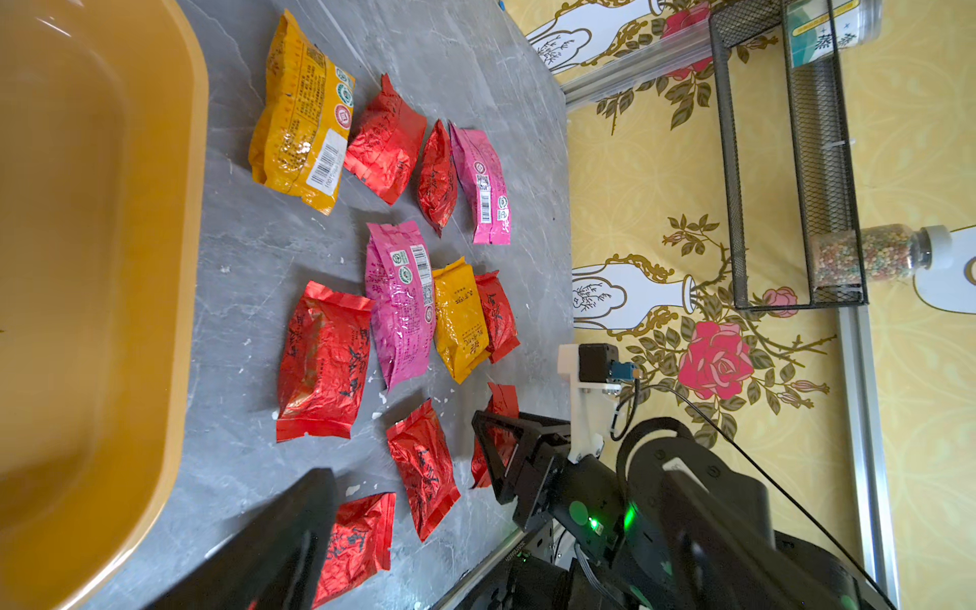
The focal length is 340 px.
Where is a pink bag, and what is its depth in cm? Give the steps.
Location: (398, 263)
Opposite edges: (389, 225), (413, 377)
Size in pixels = sqrt((413 - 389)^2 + (377 - 225)^2) = 154 px
True size: about 13.0 cm
Distance from the camera = focal length * true size / size in pixels = 340 * 13.0 / 154 = 28.7 cm
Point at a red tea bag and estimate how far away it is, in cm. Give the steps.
Location: (415, 437)
Opposite edges: (408, 416), (442, 519)
Size in pixels = sqrt((442 - 408)^2 + (519 - 416)^2) = 108 px
True size: about 9.7 cm
Distance from the camera = focal length * true size / size in pixels = 340 * 9.7 / 108 = 30.5 cm
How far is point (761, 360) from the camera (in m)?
0.556
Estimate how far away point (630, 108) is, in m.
0.701
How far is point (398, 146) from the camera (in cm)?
29.2
